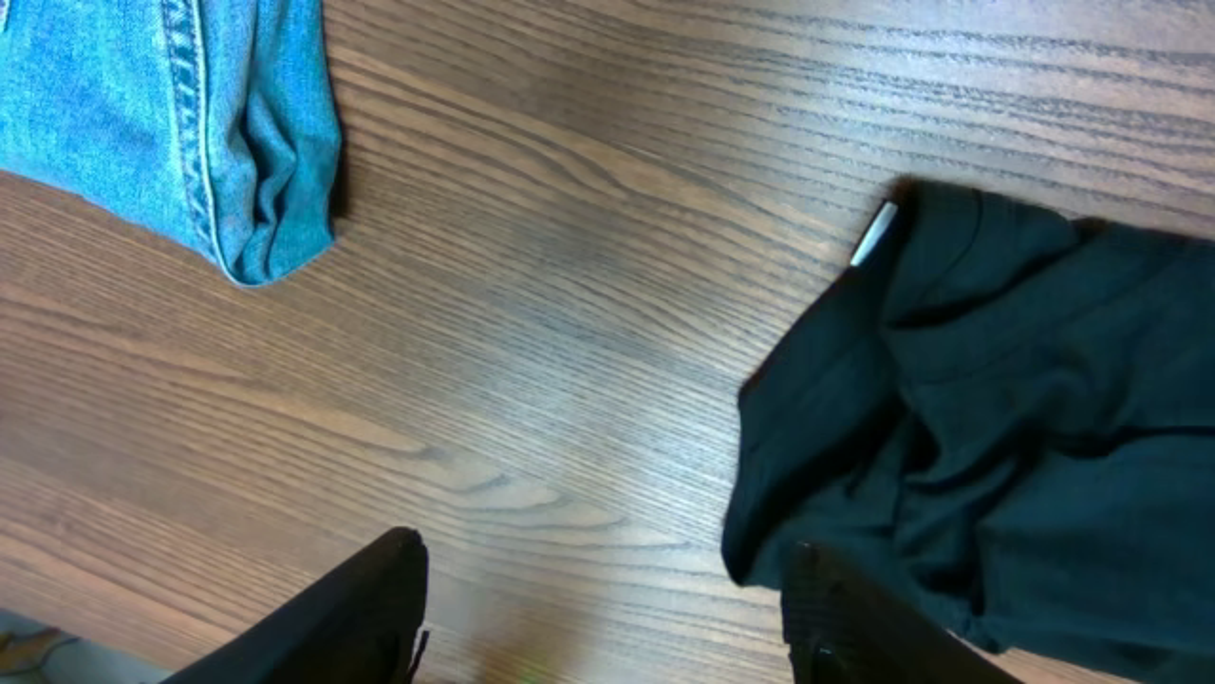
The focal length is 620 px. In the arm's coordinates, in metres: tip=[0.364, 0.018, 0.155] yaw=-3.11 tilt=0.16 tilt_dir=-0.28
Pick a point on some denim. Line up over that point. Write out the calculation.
Denim: at (171, 120)
Going straight down, the gripper lands at: (670, 268)
Error right in the picture: about -0.172 m
Error up in the picture: about 0.054 m
Picture right, in the arm's axes = (cos(yaw), sin(yaw)) = (cos(-3.11), sin(-3.11)) = (-1.000, -0.032)
Picture up, in the arm's axes = (-sin(yaw), cos(yaw)) = (0.032, -1.000)
Move = error right * picture right + error up * picture up = -0.172 * (-1.000, -0.032) + 0.054 * (0.032, -1.000) = (0.174, -0.048) m
Goal = tip + move = (0.364, 0.018) + (0.174, -0.048) = (0.538, -0.030) m
Distance to move = sqrt(0.174^2 + (-0.048)^2) = 0.180 m
Lined up already (within 0.02 m)? 0.180 >= 0.02, so no
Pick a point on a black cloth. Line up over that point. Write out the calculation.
Black cloth: at (976, 405)
Going straight down, the gripper lands at: (670, 268)
Error right in the picture: about 0.120 m
Error up in the picture: about -0.045 m
Picture right, in the arm's axes = (cos(yaw), sin(yaw)) = (cos(-3.11), sin(-3.11)) = (-1.000, -0.032)
Picture up, in the arm's axes = (-sin(yaw), cos(yaw)) = (0.032, -1.000)
Move = error right * picture right + error up * picture up = 0.120 * (-1.000, -0.032) + (-0.045) * (0.032, -1.000) = (-0.121, 0.041) m
Goal = tip + move = (0.364, 0.018) + (-0.121, 0.041) = (0.243, 0.059) m
Distance to move = sqrt((-0.121)^2 + 0.041^2) = 0.128 m
Lined up already (within 0.02 m)? 0.128 >= 0.02, so no
